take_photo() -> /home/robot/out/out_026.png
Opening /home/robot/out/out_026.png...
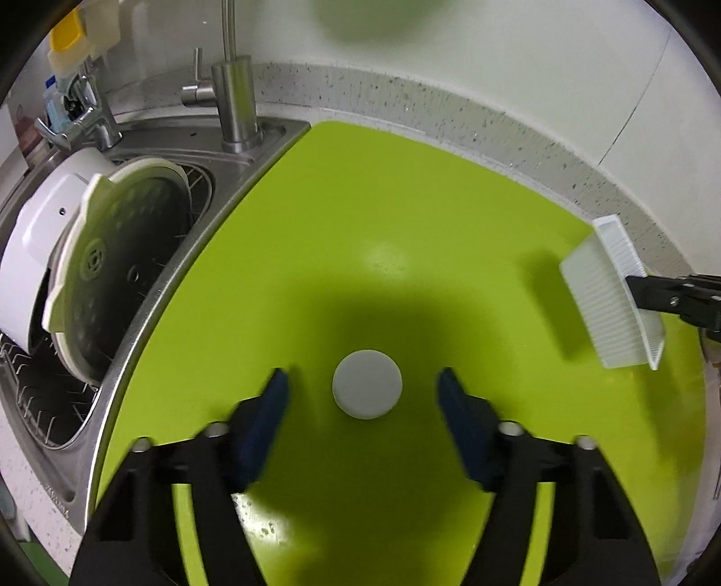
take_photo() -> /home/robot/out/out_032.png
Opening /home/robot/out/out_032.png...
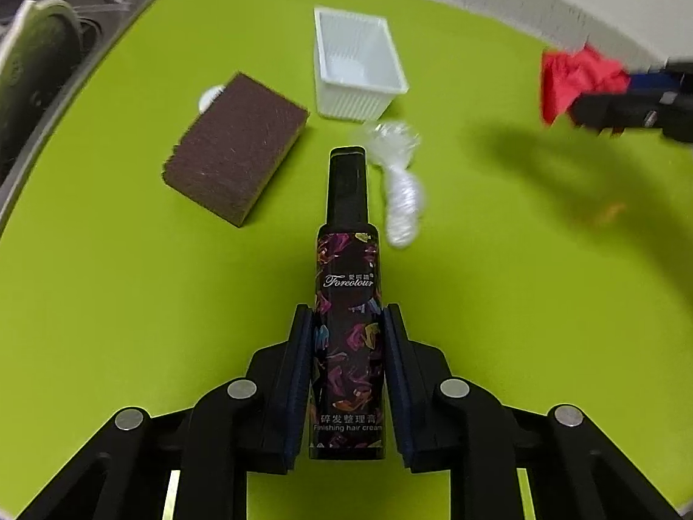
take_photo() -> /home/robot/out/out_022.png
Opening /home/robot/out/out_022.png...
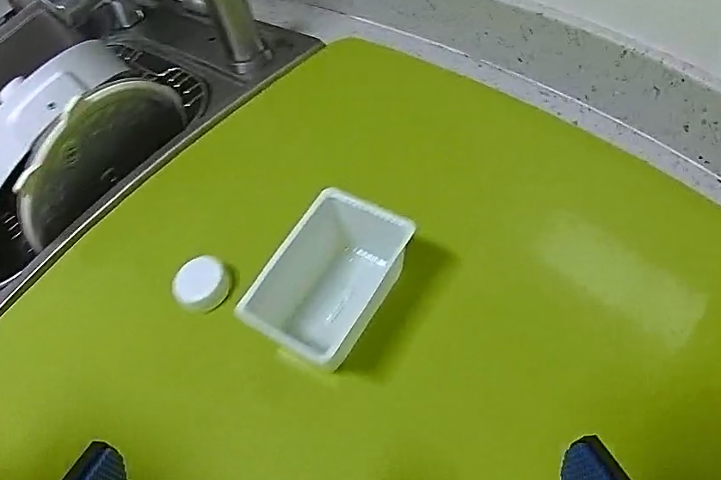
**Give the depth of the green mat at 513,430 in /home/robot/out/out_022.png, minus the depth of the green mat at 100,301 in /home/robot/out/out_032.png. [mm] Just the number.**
71

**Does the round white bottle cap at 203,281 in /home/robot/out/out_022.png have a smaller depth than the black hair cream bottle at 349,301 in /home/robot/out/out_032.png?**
Nope.

